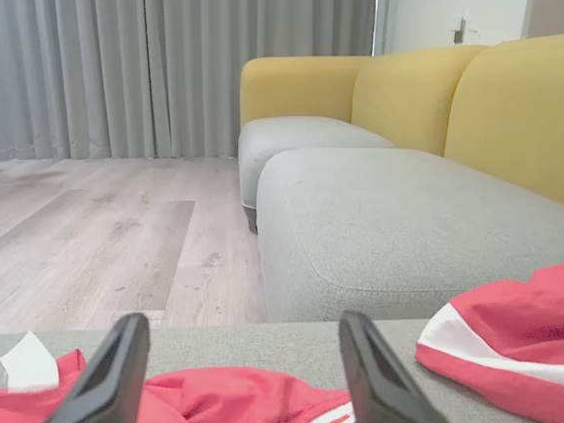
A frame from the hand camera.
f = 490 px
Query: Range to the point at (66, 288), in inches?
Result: 52.7 in.
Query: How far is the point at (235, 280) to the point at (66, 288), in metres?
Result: 0.490 m.
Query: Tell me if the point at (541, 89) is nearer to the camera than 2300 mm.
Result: Yep.
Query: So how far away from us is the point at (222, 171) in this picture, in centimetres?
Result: 310.5 cm.
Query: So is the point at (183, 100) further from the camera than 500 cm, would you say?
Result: Nope.
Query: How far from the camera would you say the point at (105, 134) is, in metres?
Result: 3.537 m.
